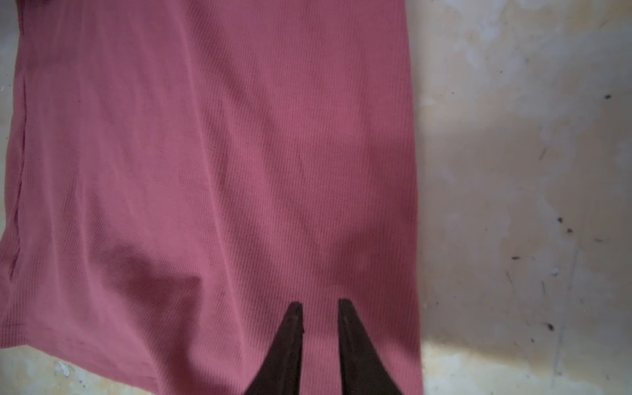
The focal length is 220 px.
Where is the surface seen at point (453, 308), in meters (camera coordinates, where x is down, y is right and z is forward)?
(0.051, 0.066, 0.106)

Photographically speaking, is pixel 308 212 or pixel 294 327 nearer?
pixel 294 327

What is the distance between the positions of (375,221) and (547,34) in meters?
0.108

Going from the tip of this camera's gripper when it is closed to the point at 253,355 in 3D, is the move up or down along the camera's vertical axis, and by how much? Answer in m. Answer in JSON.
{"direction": "down", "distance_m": 0.031}

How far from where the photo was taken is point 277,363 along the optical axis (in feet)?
0.217

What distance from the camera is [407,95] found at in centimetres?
11.2

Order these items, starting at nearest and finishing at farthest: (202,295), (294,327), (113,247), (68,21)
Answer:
(294,327)
(202,295)
(113,247)
(68,21)

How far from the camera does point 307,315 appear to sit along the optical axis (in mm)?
120

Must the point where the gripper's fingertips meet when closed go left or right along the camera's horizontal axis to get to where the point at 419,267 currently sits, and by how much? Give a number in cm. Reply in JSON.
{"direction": "right", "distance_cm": 5.1}

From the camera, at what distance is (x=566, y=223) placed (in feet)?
0.311

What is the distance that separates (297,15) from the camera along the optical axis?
0.409 feet

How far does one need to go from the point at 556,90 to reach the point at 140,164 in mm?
234

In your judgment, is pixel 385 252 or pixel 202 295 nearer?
pixel 385 252

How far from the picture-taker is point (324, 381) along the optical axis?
0.119 meters

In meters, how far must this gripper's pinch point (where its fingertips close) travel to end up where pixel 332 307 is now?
0.024

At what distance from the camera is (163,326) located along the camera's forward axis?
0.136 meters

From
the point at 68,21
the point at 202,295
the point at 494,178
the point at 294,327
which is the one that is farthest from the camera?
the point at 68,21

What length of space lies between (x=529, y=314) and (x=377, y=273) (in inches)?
2.61

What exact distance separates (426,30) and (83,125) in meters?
0.246

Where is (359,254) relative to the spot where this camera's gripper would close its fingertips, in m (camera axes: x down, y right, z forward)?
(-0.022, 0.022, 0.021)

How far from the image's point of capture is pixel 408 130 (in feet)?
0.366

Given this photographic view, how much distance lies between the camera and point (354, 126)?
0.381 feet

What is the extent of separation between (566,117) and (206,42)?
18.9 cm

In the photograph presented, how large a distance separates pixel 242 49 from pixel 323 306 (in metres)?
0.145

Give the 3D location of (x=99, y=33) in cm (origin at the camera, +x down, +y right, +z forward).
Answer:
(-11.6, -16.7, 16.9)

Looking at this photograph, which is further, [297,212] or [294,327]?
[297,212]

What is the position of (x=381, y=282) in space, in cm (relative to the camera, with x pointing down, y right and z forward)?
(4.2, 3.3, 11.3)
